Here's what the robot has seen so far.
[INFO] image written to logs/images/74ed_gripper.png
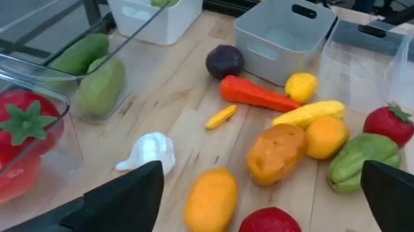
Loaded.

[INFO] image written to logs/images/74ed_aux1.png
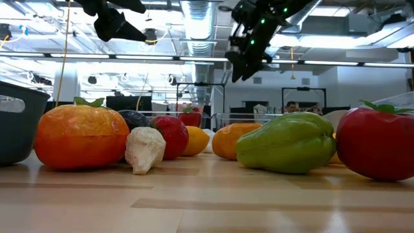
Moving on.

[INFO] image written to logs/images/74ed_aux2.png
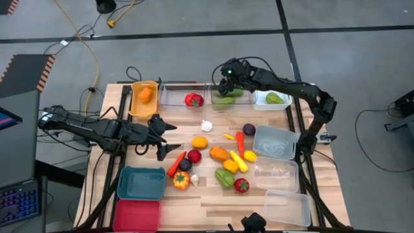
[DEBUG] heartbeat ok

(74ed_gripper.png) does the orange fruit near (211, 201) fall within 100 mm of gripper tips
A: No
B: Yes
A: No
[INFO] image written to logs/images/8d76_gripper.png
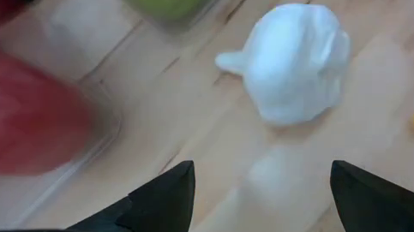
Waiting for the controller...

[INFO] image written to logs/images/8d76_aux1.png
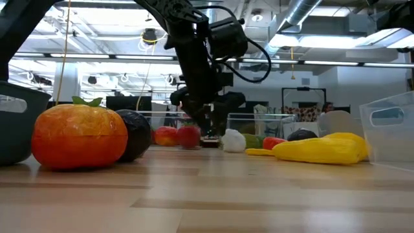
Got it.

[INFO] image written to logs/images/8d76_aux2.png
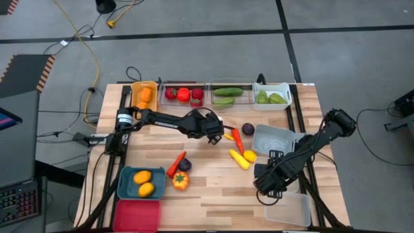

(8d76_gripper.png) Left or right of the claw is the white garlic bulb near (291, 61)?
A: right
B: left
A: right
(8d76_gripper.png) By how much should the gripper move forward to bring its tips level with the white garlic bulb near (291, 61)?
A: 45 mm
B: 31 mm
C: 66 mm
B: 31 mm
